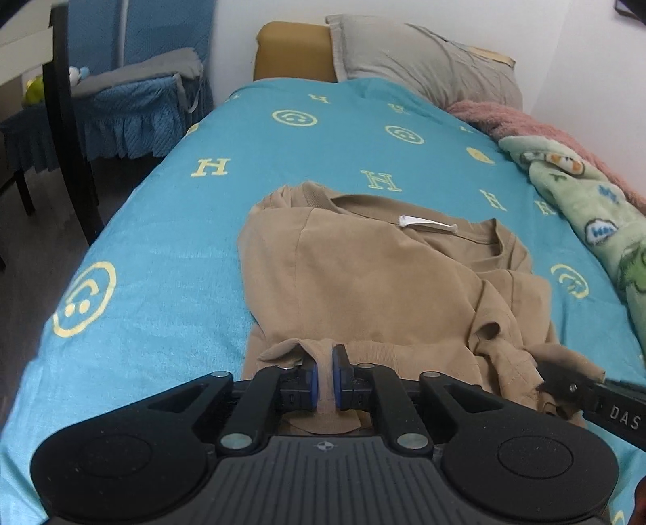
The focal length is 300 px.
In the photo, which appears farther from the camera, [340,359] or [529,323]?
[529,323]

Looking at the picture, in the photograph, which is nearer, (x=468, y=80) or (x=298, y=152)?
(x=298, y=152)

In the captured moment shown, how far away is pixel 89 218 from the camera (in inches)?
21.28

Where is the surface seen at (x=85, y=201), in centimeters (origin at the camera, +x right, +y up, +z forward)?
(-55.8, 18.6, 50.8)

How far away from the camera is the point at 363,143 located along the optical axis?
1.343 ft

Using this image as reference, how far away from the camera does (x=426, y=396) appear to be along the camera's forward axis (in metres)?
0.086

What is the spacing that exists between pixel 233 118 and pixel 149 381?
425 millimetres

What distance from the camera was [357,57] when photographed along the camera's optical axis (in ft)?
2.171

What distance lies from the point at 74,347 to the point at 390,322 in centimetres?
20.4

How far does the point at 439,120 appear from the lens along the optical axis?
648 millimetres

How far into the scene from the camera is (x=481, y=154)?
553 mm

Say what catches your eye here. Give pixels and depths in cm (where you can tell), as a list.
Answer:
- grey pillow (424, 64): 66.7 cm
- blue chair (133, 93): 52.4 cm
- teal bedspread (169, 250): 21.1 cm
- green blanket (585, 210)
- tan shirt (363, 282): 16.3 cm

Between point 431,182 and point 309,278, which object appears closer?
point 309,278

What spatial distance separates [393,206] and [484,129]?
681 mm

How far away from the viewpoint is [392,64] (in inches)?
25.98

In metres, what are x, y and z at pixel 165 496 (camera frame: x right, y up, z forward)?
(-0.029, -0.039, 0.038)

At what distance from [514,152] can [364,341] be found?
68.0cm

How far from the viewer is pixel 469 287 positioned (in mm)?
185
